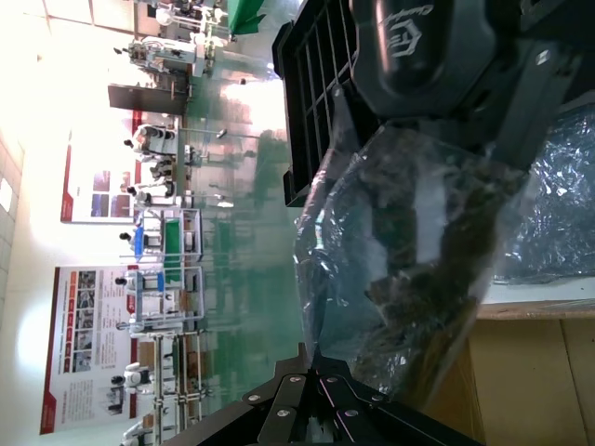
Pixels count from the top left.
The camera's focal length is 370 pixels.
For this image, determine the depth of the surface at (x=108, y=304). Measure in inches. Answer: 254in or so.
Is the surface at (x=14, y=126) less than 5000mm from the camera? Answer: no
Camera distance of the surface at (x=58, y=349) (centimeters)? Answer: That's 605cm.
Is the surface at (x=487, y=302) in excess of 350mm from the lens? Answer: yes
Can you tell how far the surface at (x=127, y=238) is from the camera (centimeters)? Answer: I'd estimate 636cm.
